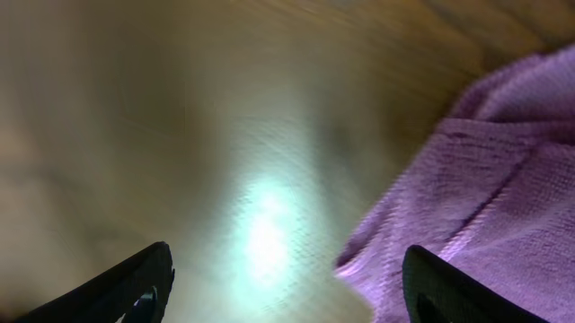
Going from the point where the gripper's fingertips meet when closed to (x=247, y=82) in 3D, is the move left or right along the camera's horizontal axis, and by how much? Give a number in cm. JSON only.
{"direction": "left", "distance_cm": 2.1}

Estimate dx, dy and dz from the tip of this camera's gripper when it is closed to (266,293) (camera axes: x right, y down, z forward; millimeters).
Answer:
(-11, 49, 88)

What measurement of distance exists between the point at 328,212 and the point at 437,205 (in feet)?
0.180

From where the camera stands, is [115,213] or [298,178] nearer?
[298,178]

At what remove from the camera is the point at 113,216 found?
21.3cm

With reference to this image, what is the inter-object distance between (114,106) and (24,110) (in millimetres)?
91

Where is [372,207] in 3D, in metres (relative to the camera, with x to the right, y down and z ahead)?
(0.046, 0.025, 0.153)

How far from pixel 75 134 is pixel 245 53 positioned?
14.6 centimetres

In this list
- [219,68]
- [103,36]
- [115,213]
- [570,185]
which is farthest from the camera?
[115,213]

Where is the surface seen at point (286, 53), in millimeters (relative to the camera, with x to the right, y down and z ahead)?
(1, -56, 154)

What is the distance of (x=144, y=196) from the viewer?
0.657 ft

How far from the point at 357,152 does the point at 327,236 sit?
5.0 cm

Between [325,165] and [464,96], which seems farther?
[325,165]

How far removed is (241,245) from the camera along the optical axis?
18.2 centimetres

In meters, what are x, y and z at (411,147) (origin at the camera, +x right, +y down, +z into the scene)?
(0.062, -0.006, 0.142)

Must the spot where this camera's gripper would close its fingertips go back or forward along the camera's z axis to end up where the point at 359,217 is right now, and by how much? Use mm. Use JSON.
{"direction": "forward", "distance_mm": 61}

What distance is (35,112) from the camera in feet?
0.721

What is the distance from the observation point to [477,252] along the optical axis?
0.139 m

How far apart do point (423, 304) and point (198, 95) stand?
0.499 ft

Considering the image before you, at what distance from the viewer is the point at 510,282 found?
13.8 cm

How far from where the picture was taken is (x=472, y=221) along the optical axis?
5.43 inches

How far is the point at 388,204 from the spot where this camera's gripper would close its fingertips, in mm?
78

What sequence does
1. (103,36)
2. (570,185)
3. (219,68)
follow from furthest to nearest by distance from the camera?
(103,36) → (219,68) → (570,185)

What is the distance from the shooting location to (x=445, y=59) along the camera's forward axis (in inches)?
5.17

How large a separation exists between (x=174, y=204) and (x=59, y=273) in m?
0.144

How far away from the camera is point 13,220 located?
0.824ft

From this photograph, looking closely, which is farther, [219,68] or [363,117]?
[219,68]
